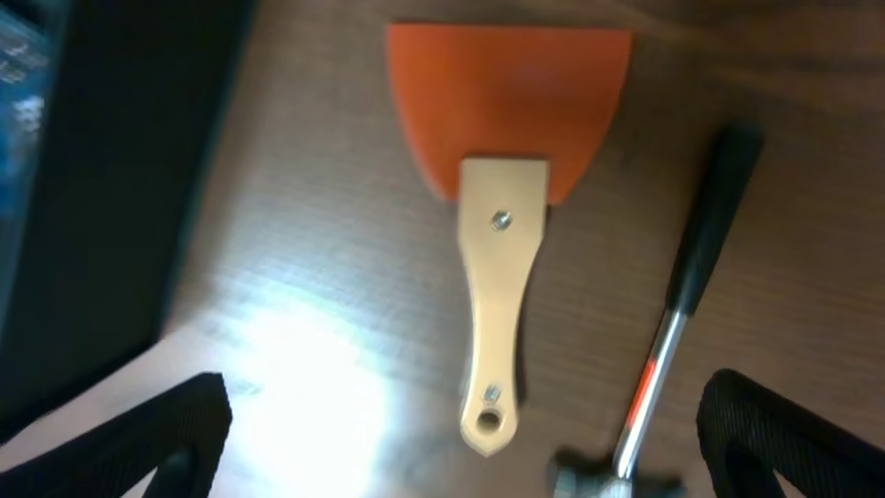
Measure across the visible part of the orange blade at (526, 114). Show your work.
True size ≈ 8.6 cm
Opposite edges: (400, 111), (612, 117)
Size in pixels = √((612 − 400)² + (117 − 111)²) = 212 px
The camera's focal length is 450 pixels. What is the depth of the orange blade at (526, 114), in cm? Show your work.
Distance from the camera = focal length × true size / size in pixels = 450 × 8.6 / 212 = 18.3 cm
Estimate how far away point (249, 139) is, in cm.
19.4
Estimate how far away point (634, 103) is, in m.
0.187
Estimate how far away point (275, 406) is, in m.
0.216
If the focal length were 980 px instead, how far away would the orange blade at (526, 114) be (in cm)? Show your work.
Distance from the camera = focal length × true size / size in pixels = 980 × 8.6 / 212 = 39.8 cm
